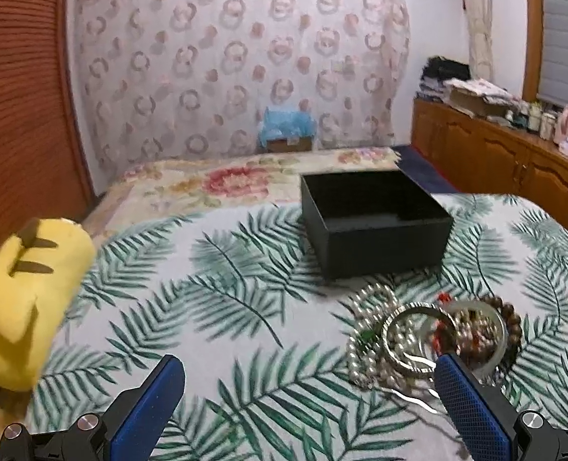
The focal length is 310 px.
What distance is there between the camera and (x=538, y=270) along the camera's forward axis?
0.271m

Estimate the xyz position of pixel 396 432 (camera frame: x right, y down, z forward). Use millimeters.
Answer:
(70, 125, 154)

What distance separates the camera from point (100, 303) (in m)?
0.271

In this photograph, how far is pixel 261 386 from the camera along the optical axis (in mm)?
193

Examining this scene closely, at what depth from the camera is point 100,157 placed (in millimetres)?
1960

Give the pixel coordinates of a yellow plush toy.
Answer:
(26, 289)

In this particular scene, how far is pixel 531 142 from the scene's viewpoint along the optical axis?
3.653 ft

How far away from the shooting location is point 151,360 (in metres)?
0.214

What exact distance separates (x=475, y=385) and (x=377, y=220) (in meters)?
0.306

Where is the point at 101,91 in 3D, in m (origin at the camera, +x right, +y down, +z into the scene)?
(-1.272, -1.002, 1.722)

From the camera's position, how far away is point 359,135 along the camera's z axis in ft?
7.085

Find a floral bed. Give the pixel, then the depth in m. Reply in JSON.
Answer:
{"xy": [229, 179], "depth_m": 1.261}

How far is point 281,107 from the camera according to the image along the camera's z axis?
6.744 feet

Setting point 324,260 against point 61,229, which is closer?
point 324,260

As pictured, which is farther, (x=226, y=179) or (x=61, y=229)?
(x=226, y=179)

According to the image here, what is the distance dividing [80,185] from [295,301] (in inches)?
48.01

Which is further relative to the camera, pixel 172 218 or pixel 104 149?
pixel 104 149

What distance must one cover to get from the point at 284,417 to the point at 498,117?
1.896m

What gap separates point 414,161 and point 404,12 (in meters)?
1.338
